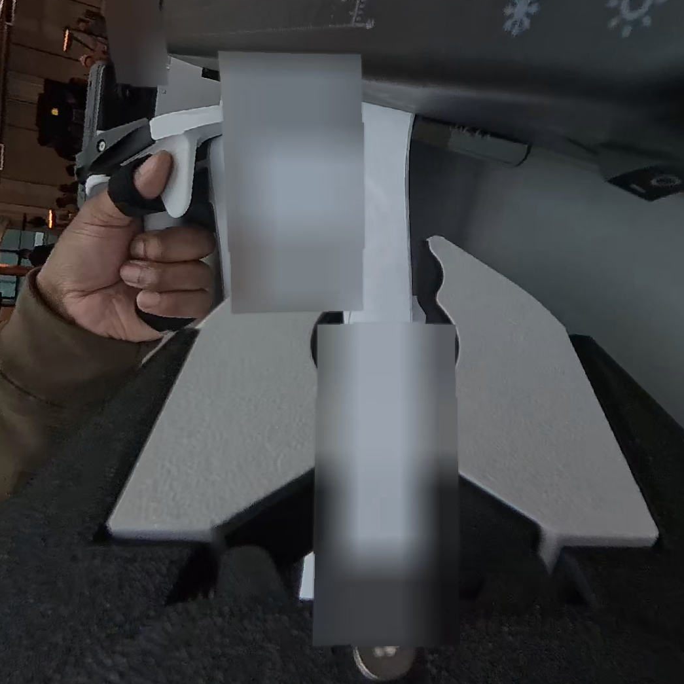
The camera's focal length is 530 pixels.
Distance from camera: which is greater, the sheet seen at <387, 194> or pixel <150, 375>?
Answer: The sheet seen at <387, 194>.
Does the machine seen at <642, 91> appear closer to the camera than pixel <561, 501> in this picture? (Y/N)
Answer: Y.
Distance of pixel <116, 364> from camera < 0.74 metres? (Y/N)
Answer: Y.
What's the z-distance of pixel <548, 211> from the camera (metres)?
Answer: 0.13 metres.
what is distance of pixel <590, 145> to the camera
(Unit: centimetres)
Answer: 7 centimetres.
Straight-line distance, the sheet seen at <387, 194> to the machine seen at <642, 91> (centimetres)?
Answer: 9 centimetres.
